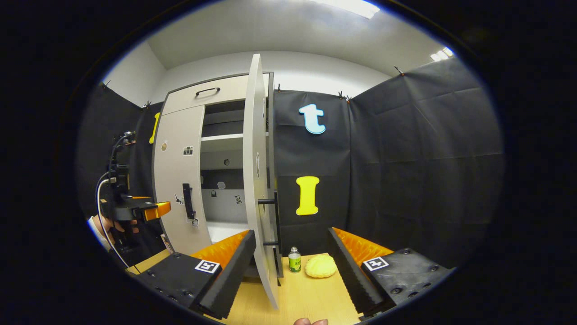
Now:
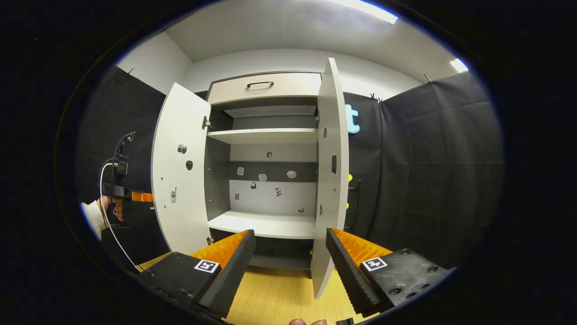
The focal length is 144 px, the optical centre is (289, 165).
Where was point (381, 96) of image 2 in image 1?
[350, 94]
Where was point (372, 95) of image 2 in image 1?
[340, 94]
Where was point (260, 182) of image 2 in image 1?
[219, 190]
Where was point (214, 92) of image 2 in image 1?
[168, 102]
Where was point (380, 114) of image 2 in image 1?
[348, 112]
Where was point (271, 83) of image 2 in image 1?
[217, 89]
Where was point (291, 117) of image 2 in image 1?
hidden
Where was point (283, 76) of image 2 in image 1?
[232, 80]
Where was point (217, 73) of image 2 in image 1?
[186, 80]
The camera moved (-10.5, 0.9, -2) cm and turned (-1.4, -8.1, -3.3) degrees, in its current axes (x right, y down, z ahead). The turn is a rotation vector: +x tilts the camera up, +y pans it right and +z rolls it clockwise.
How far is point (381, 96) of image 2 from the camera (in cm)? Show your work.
Same point in image 1: (350, 94)
Lens distortion: too large to triangulate
Depth by eye ≈ 93.5 cm
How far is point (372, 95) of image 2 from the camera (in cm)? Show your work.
Same point in image 1: (340, 94)
Lens distortion: too large to triangulate
Depth by eye ≈ 92.0 cm
